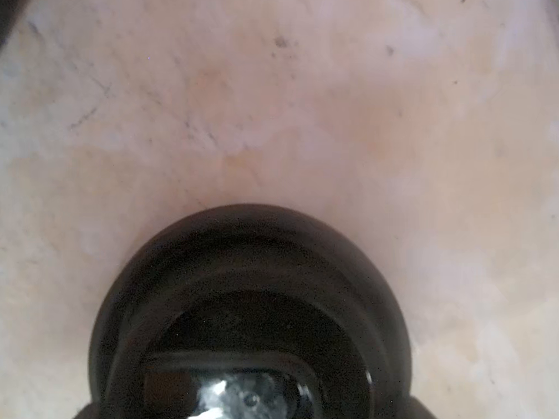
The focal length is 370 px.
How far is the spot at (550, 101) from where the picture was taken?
10.5 centimeters
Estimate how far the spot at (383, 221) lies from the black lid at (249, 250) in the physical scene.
4.0 centimeters
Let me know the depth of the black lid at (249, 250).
8.9 centimeters
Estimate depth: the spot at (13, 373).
10.4 centimeters
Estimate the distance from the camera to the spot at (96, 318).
9.9 centimeters
